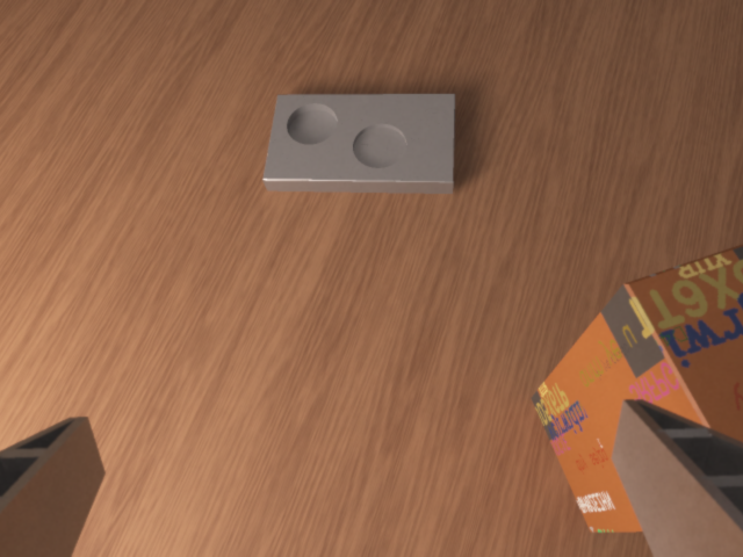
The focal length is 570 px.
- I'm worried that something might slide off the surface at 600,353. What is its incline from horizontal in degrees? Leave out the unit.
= 90
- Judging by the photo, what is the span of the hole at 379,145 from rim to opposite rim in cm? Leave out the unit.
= 3.2
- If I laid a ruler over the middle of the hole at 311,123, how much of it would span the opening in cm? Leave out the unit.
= 3.2
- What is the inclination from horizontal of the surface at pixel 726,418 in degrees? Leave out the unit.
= 0
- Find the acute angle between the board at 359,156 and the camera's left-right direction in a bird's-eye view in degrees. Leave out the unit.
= 4
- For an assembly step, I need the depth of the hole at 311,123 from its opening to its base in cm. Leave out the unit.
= 0.6
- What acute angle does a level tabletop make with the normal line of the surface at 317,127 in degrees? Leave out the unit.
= 90
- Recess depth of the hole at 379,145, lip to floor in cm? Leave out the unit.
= 0.3
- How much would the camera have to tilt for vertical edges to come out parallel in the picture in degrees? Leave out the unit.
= 66
